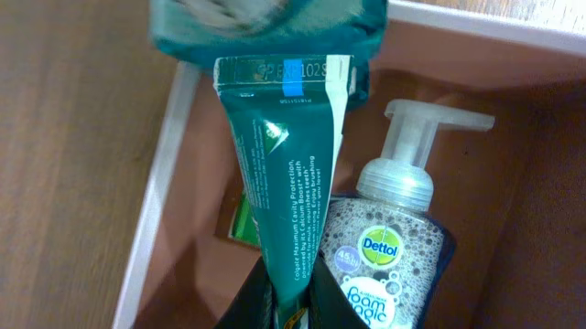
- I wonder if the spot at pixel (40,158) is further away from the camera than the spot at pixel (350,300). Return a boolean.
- true
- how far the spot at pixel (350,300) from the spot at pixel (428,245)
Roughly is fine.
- around 5 cm
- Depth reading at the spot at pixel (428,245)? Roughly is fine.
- around 16 cm
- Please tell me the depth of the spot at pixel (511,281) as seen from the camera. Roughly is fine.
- around 17 cm
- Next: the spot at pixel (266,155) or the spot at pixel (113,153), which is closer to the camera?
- the spot at pixel (266,155)
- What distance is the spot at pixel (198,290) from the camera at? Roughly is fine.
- around 23 cm
